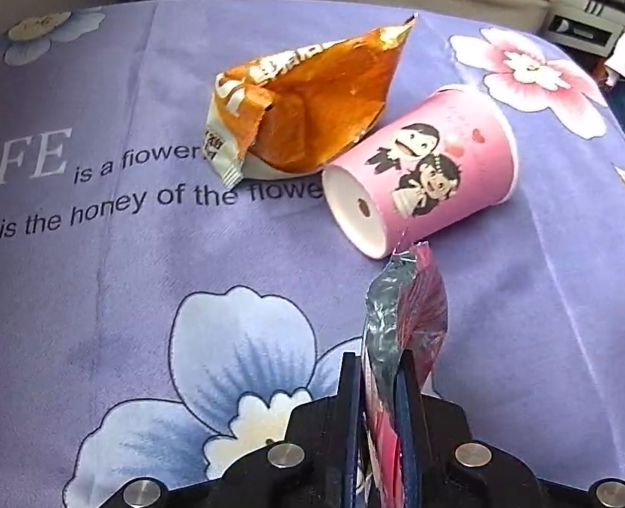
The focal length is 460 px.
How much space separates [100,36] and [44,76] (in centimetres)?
6.2

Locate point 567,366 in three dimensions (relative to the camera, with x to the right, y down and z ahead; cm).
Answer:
(13.6, 6.2, 21.5)

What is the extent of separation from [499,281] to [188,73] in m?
0.25

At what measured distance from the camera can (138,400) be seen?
18.5cm

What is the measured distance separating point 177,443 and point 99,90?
24.4cm

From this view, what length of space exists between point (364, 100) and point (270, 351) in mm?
137

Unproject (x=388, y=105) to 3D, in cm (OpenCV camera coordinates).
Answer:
(5.2, -10.6, 31.2)

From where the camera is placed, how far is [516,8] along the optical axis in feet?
2.98

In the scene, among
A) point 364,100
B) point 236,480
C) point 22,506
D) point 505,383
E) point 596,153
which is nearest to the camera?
point 236,480

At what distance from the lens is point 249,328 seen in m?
0.21

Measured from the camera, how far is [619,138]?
0.33 metres

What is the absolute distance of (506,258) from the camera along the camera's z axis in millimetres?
248

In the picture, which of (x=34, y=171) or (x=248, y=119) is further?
(x=34, y=171)

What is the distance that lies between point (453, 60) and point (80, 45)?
0.31 meters

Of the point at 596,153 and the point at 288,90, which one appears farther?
the point at 596,153

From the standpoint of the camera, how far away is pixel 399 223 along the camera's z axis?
206mm

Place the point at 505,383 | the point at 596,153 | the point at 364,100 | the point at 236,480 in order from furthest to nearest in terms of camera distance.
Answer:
the point at 596,153, the point at 364,100, the point at 505,383, the point at 236,480

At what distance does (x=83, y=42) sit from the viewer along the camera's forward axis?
1.054 ft

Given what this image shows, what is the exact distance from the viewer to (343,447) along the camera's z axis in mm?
82

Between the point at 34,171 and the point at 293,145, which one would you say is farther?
the point at 34,171

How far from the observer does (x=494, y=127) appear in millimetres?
213

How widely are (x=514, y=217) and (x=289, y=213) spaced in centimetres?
13.7

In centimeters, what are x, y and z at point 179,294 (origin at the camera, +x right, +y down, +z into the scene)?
(-6.5, 1.9, 21.6)
